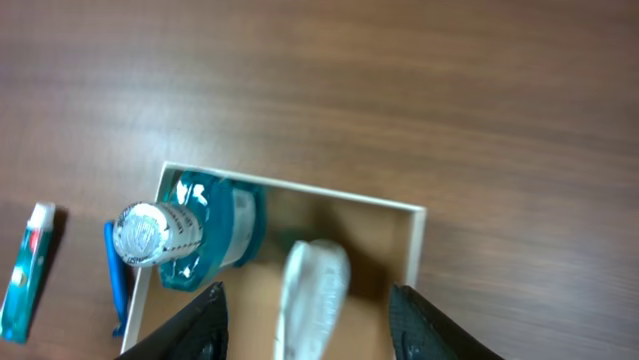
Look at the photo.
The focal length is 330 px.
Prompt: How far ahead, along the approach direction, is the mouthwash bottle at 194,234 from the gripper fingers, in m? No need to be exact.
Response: 0.08 m from the fingertips.

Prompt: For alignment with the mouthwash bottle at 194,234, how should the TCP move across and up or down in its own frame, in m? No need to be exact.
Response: In the end effector's frame, pointing the fingers straight at the mouthwash bottle at 194,234 calls for a shift of 0.07 m to the left and 0.03 m down.

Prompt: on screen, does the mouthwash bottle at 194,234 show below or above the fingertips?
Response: In the photo, the mouthwash bottle at 194,234 is above the fingertips.

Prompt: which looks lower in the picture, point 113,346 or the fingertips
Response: Point 113,346 is lower in the picture.

